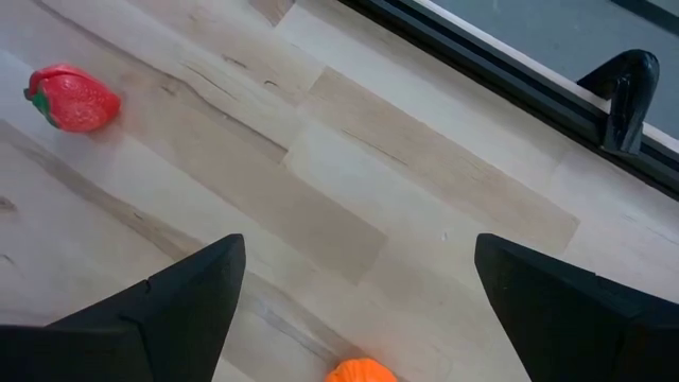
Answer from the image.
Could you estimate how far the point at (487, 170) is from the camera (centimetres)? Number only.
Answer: 25.8
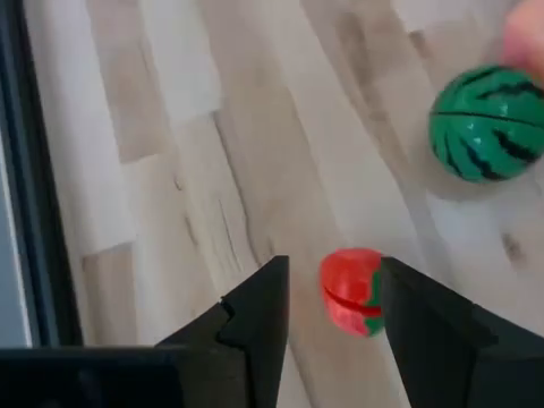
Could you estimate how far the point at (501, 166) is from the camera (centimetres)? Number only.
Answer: 17.1
